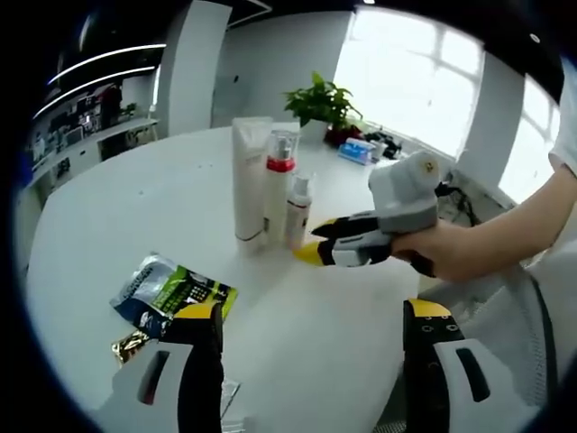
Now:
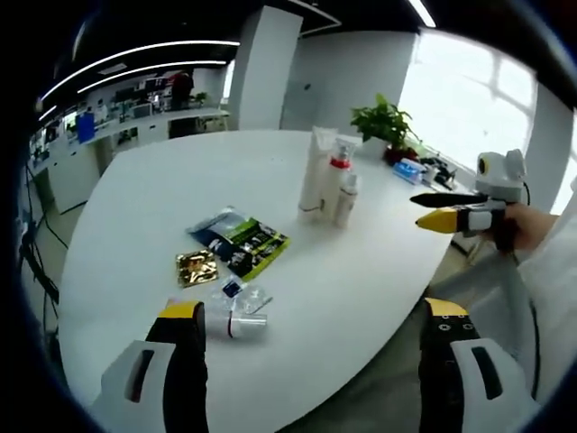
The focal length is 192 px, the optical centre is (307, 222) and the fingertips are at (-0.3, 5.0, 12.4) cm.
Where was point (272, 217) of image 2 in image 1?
[207, 262]
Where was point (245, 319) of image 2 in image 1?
out of view
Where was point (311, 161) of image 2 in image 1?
[238, 171]
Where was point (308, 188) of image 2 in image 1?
[243, 207]
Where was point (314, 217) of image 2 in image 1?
[258, 245]
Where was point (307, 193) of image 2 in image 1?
[244, 215]
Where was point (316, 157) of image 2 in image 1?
[244, 162]
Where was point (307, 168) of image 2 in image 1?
[234, 182]
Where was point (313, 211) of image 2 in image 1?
[255, 238]
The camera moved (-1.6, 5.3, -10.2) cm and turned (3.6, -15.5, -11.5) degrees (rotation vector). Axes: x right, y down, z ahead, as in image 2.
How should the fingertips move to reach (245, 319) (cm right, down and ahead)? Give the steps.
Same point in image 1: out of view, so can't triangulate
Depth by eye ≈ 17.8 cm
Right of the camera ≈ -6.6 cm
Down from the camera ≈ 10.4 cm
From the fingertips = (right, down, depth) - fingertips = (-6.6, 10.4, 17.8) - (-0.3, 5.0, 12.4) = (-6.3, 5.4, 5.4) cm
If I closed now, would that point be between the fingertips? no
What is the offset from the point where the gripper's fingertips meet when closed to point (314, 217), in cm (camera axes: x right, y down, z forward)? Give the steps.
Same point in image 1: (258, 245)
Lens distortion: small
Without the rotation = (258, 245) rotated by (-3.6, 15.5, 11.5) degrees = (306, 251)
Disparity in y = 251 - 217 = 34 px
Pixels from centre = 251 - 222 = 29 px
Depth = (focal length · move down - pixels from centre · move ahead) / disparity = (192 · 5.3 - 29 · (-10.2)) / 34 = (1017.6 - (-295.8)) / 34 = 1313.4 / 34 = 38.6 cm
Right of the camera ≈ 1.3 cm
Down from the camera ≈ -0.9 cm
From the fingertips = (right, down, depth) - fingertips = (1.3, -0.9, 38.6) - (-0.3, 5.0, 12.4) = (1.6, -5.9, 26.2) cm
If I closed now, would that point be between the fingertips? no
